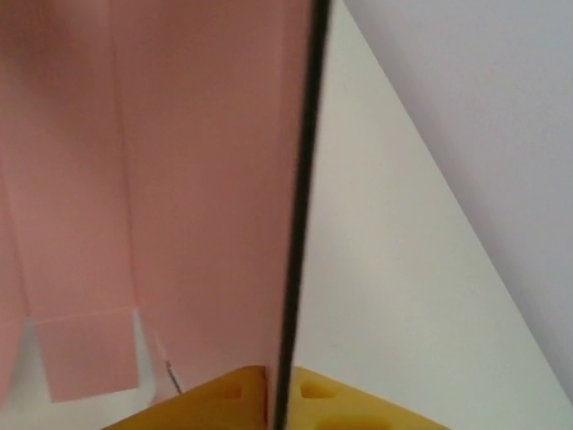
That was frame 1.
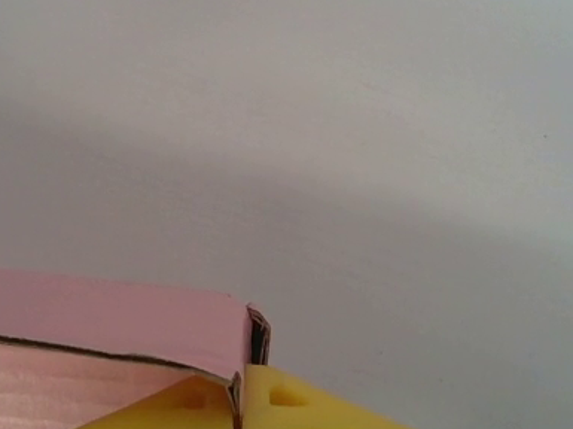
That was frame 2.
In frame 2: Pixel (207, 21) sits 24.9cm from the camera.
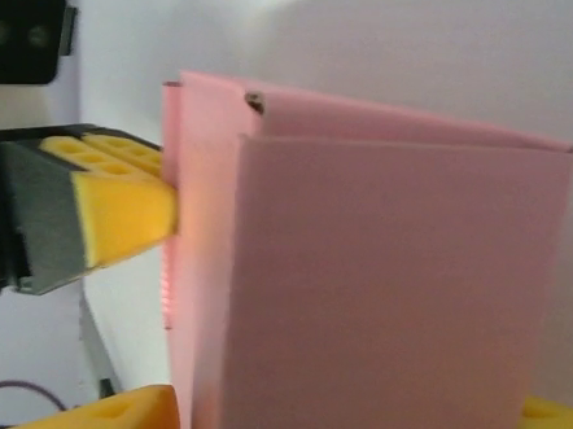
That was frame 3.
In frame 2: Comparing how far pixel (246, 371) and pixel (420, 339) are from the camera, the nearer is pixel (246, 371).
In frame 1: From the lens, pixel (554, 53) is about 41.7cm away.
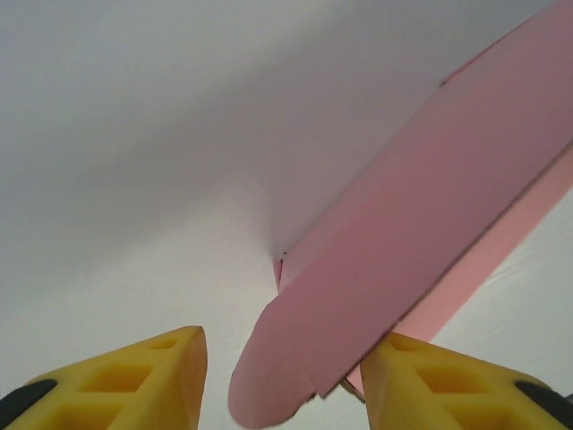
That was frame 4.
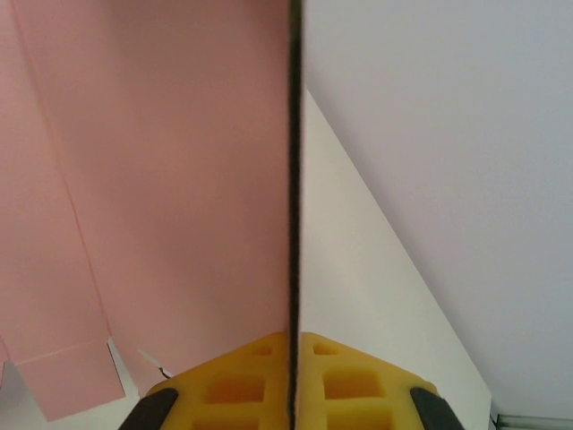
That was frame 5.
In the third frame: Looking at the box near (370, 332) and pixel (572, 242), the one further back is pixel (572, 242).
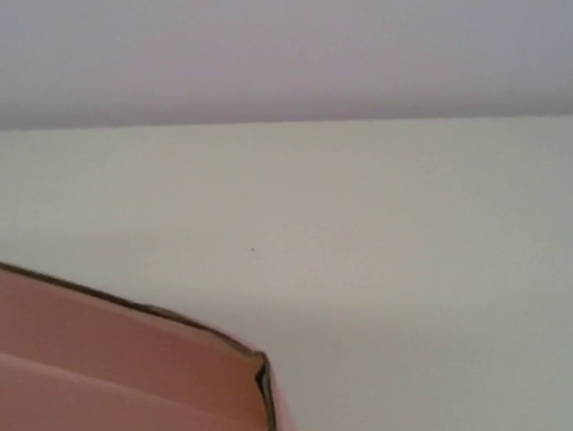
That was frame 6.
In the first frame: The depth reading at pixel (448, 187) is 49.3cm.
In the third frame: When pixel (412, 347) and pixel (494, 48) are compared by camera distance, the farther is pixel (494, 48).
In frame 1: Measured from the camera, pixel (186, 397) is 7.8cm away.
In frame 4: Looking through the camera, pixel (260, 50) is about 20.0cm away.
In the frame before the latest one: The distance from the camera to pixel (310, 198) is 40.4cm.
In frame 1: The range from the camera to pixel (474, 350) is 44.3cm.
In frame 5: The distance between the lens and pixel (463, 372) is 51.6cm.
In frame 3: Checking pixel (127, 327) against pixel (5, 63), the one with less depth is pixel (5, 63).
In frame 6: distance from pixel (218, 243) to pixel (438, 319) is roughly 14.4cm
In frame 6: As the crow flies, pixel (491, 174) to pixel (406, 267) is 12.8cm.
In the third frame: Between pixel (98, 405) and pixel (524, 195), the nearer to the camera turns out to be pixel (524, 195).
